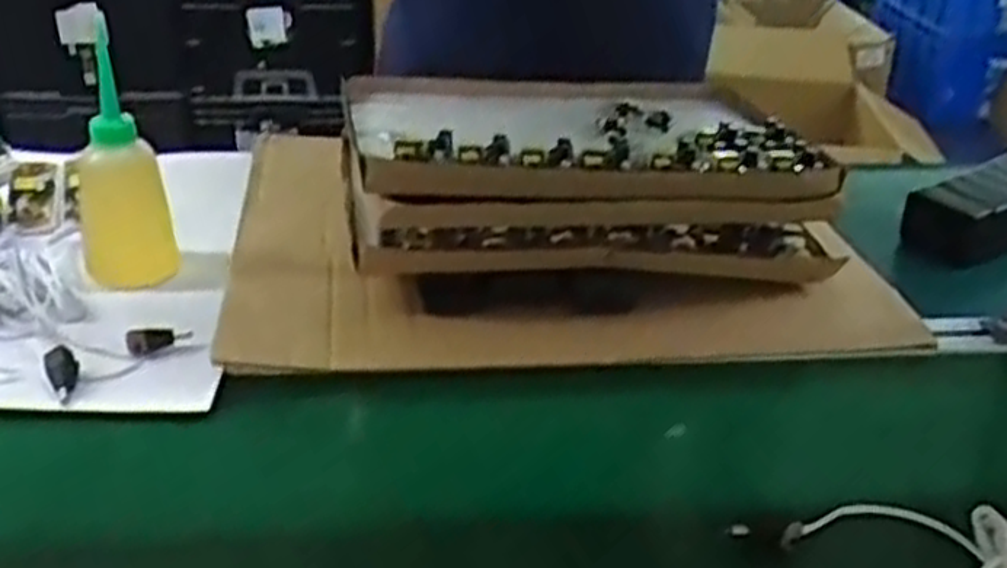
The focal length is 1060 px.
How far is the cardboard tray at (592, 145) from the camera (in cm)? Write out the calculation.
Edges: (349, 139), (820, 148)
True size ~ 39.2 cm
Apparent size = sqrt((820 - 349)**2 + (148 - 139)**2) = 471 px
Depth = focal length * true size / apparent size = 1060 * 39.2 / 471 = 88.2 cm
